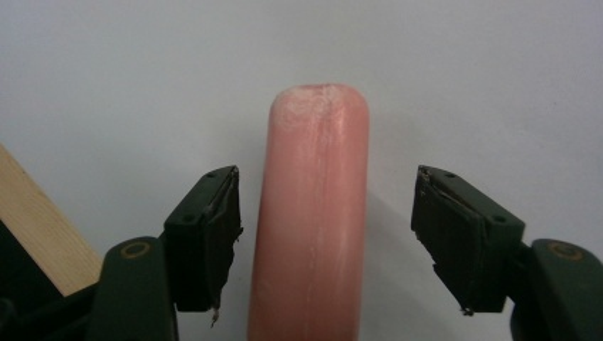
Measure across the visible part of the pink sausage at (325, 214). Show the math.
Physical size: about 2.8 cm
Opposite edges: (261, 209), (364, 217)
Apparent size = sqrt((364 - 261)^2 + (217 - 209)^2) = 103 px
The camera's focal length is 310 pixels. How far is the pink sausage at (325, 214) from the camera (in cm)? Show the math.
Distance from the camera = focal length * physical size / apparent size = 310 * 2.8 / 103 = 8.4 cm
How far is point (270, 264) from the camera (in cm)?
8.1
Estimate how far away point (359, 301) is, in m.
0.083
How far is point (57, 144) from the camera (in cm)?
14.7
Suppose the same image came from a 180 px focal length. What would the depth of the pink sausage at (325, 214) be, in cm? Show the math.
Distance from the camera = focal length * physical size / apparent size = 180 * 2.8 / 103 = 4.9 cm
